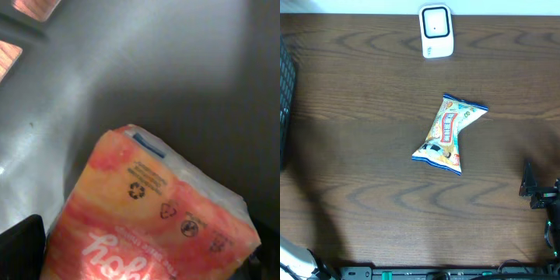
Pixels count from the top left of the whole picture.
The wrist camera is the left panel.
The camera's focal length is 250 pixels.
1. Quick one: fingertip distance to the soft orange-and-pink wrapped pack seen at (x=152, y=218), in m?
Distance is 0.030 m.
